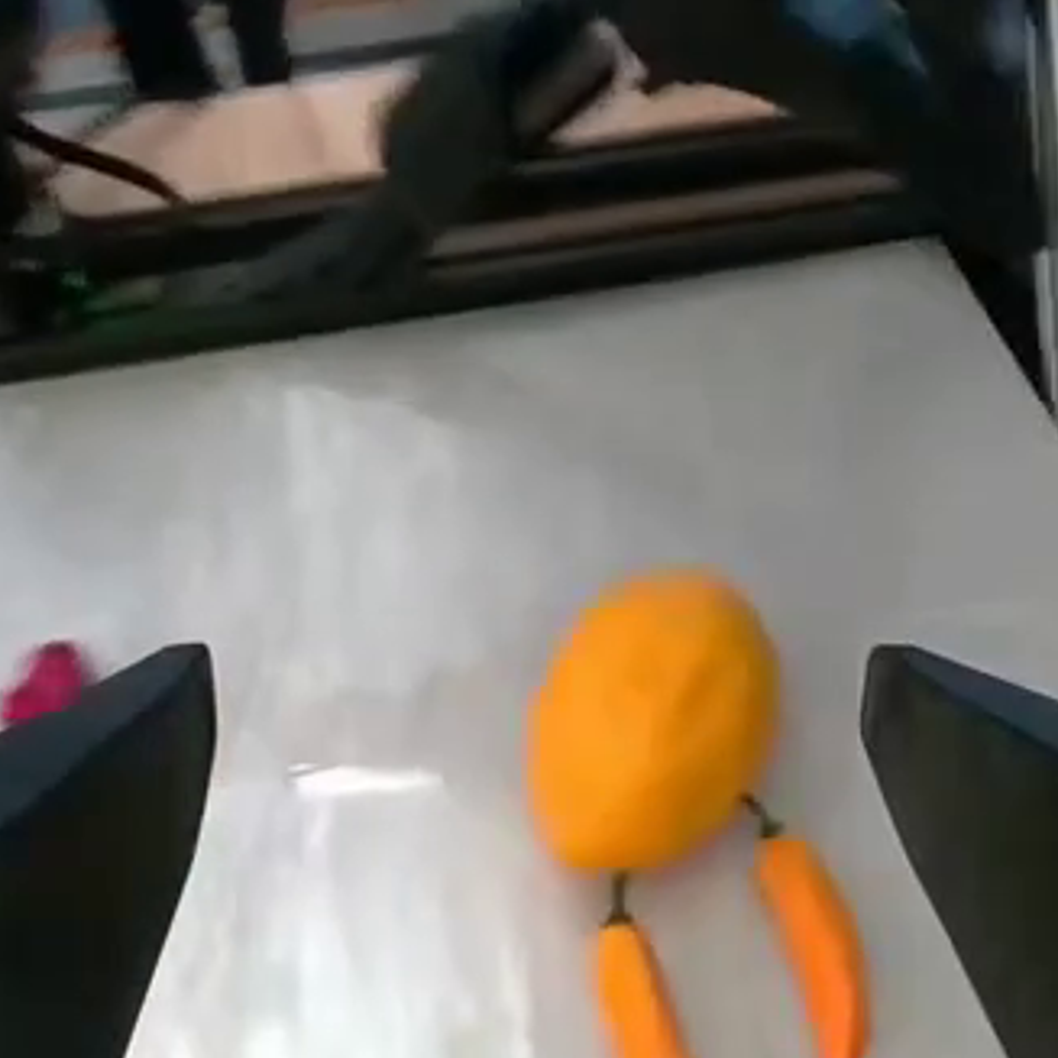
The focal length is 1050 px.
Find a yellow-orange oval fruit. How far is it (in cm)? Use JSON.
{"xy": [661, 684], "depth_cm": 23.6}
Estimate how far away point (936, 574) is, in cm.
30.1
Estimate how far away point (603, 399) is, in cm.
36.0
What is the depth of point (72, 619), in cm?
33.1
